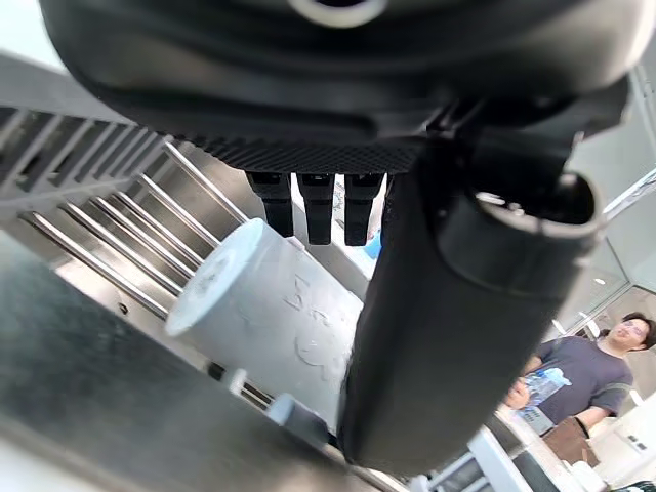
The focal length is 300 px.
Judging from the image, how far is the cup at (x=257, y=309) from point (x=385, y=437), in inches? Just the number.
2.4

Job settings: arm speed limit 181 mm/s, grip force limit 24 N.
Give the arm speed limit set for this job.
The arm speed limit is 181 mm/s.

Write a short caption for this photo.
Gripper above a metal rack, person behind

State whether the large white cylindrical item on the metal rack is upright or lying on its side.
Lying on its side

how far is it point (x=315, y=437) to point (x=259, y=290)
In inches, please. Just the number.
2.1

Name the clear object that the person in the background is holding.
A plastic water bottle

